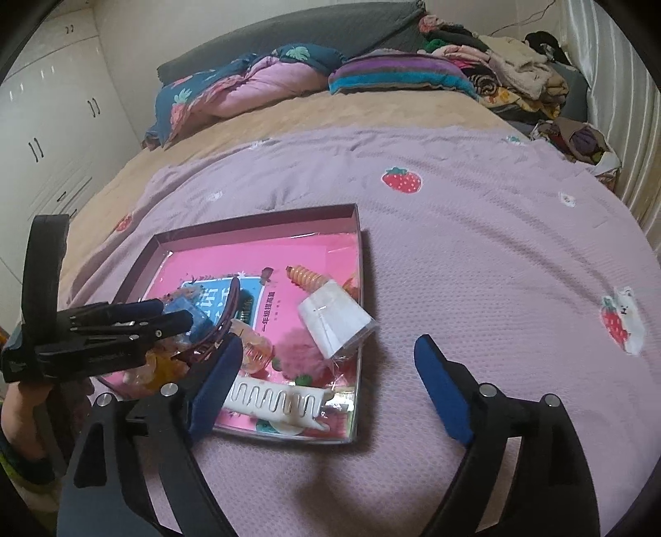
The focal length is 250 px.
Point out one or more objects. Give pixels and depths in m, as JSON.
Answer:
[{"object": "white comb clip", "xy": [281, 401], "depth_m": 0.143}, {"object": "white card", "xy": [337, 318], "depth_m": 0.173}, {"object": "lilac strawberry blanket", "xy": [475, 256], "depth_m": 0.226}]

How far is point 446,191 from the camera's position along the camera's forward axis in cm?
30.2

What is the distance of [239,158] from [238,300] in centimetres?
40.4

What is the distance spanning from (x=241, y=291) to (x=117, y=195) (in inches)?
38.13

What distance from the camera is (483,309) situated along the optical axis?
19.0cm

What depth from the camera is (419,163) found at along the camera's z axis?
362 mm

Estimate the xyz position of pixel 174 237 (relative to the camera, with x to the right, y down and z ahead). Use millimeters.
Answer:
(-224, -50, 319)

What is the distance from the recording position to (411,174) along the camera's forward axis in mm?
345

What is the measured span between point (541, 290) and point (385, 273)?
165 mm

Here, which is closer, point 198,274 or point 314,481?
point 314,481

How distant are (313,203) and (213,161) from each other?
361 millimetres

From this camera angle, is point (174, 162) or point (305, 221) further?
point (174, 162)

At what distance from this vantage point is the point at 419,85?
77.2 cm

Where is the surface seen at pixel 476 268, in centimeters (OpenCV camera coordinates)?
(14.5, -0.3, 21.8)

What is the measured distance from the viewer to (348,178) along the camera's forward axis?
0.361 m

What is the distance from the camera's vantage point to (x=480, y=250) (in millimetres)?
230

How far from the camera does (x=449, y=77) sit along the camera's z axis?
724 mm

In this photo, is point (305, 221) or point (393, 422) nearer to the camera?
point (393, 422)
